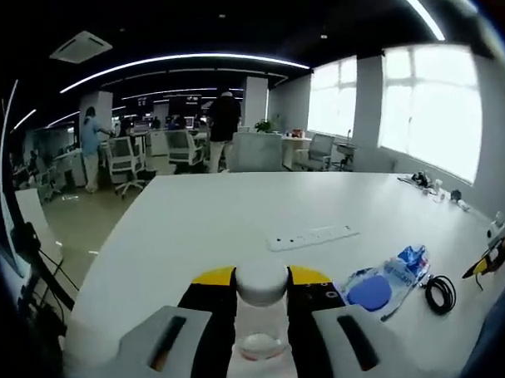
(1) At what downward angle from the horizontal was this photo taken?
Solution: approximately 22°
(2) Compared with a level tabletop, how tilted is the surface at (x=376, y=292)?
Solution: approximately 2°
